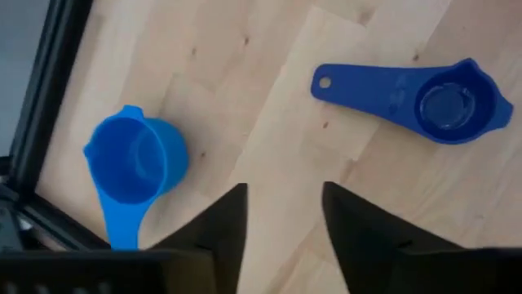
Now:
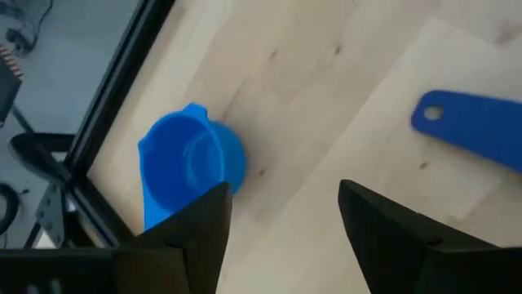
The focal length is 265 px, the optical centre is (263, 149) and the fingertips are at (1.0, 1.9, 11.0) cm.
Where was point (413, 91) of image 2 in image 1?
[309, 67]
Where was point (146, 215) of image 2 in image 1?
[105, 212]
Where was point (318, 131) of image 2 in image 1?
[243, 111]
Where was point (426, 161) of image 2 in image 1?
[327, 121]
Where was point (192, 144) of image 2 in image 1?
[136, 141]
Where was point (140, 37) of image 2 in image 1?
[64, 42]
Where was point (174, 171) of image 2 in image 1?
[123, 169]
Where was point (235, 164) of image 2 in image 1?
[178, 154]
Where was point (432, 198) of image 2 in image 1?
[336, 149]
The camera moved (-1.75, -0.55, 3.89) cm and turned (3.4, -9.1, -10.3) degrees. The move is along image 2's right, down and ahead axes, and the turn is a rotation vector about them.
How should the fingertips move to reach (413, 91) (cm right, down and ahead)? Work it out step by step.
Match in image 1: (309, 67)
Lens distortion: small
Without the rotation = (309, 67) rotated by (-3.4, 9.1, 10.3) degrees = (366, 94)
Parallax in x = 366 - 413 = -47 px
Pixels from centre = 366 - 263 = 103 px
Depth = (focal length · move right - pixels from centre · move ahead) / parallax = (265 · (-1.75) - 103 · 3.89) / (-47) = (-463.75 - 400.67) / (-47) = -864.42 / (-47) = 18.4 cm
Right of the camera ≈ 10.6 cm
Down from the camera ≈ -4.0 cm
Offset = (right, down, depth) - fingertips = (10.6, -4.0, 18.4) - (1.0, 1.9, 11.0) = (9.6, -5.9, 7.4) cm
If I closed now, would that point be between the fingertips? no
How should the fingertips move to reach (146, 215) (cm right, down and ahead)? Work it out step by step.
Match in image 1: (105, 212)
Lens distortion: small
Without the rotation = (105, 212) rotated by (-3.4, 9.1, 10.3) degrees = (147, 199)
Parallax in y = 199 - 215 = -16 px
Pixels from centre = 199 - 149 = 50 px
Depth = (focal length · move down - pixels from centre · move ahead) / parallax = (265 · (-0.55) - 50 · 3.89) / (-16) = (-145.75 - 194.5) / (-16) = -340.25 / (-16) = 21.3 cm
Right of the camera = (x - centre x) · depth / focal length = (146 - 263) · 21.3 / 265 = -9.4 cm
Down from the camera = (y - centre y) · depth / focal length = (215 - 149) · 21.3 / 265 = 5.3 cm
Offset = (right, down, depth) - fingertips = (-9.4, 5.3, 21.3) - (1.0, 1.9, 11.0) = (-10.4, 3.4, 10.3) cm
If I closed now, would that point be between the fingertips? no
